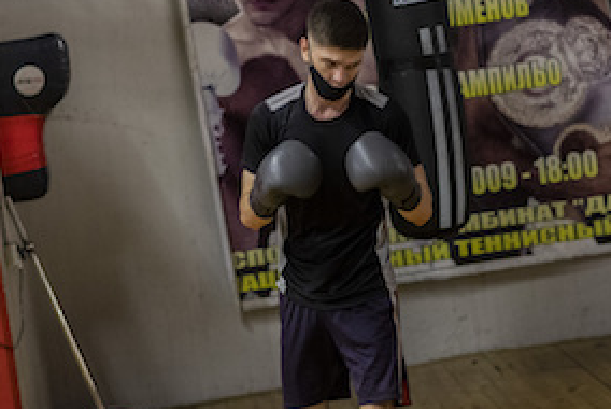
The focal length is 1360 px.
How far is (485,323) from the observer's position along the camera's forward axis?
6.33 meters

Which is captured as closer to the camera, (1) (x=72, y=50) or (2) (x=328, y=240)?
(2) (x=328, y=240)

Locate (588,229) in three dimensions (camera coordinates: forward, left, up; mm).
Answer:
(6210, -1298, -113)

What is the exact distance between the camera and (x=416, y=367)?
6.26 meters

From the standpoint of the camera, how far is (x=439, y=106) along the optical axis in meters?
4.01

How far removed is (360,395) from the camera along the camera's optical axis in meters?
3.62

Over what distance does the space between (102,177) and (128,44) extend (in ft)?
1.98

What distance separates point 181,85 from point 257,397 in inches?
56.9

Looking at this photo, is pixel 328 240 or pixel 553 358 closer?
pixel 328 240

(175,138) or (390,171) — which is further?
(175,138)

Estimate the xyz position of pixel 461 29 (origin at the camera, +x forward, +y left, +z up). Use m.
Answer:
(6.07, -0.70, 0.79)

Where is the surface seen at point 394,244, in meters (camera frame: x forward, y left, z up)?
(6.08, -0.40, -0.18)

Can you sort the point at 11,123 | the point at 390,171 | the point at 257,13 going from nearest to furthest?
the point at 390,171, the point at 11,123, the point at 257,13

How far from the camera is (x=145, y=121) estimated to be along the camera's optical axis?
6.07 metres

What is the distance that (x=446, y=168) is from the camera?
404 cm

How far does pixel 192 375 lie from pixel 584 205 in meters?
1.94

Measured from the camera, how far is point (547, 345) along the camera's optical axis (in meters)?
6.33

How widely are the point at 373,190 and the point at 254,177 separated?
0.33 metres

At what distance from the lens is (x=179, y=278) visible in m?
6.14

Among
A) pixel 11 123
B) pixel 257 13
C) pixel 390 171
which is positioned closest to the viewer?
pixel 390 171

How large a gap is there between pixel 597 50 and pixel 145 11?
2040mm

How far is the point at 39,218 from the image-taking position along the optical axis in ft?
19.7

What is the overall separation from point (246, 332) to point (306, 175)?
2.91 m
